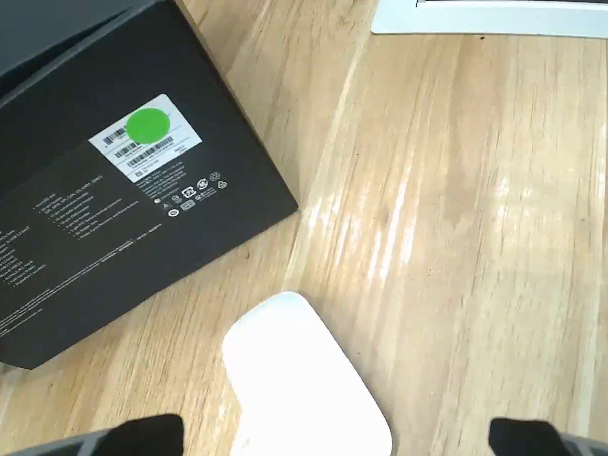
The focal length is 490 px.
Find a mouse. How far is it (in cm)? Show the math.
Location: (310, 408)
Endpoints: (250, 435), (353, 367)
Size in pixels = √((353 - 250)² + (435 - 367)²) = 123 px
Real size ≈ 6.7 cm
Distance from the camera = focal length · real size / size in pixels = 490 · 6.7 / 123 = 26.7 cm
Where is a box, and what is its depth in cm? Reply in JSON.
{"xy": [24, 148], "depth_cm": 18.1}
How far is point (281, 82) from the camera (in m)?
0.351
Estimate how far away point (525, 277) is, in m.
0.250
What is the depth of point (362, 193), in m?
0.296
